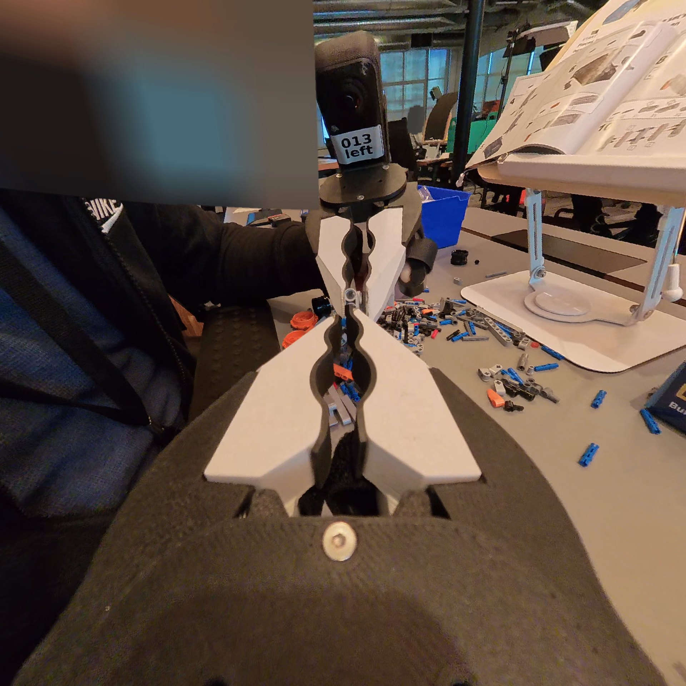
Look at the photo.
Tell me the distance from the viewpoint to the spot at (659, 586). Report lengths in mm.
About 158 mm.

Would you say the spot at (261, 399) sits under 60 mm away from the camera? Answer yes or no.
No.

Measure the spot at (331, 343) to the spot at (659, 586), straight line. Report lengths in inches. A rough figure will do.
About 9 in.

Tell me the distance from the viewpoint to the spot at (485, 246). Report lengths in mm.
About 608 mm.

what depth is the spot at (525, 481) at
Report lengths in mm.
About 63 mm.

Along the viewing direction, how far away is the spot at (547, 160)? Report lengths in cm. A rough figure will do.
About 29 cm.

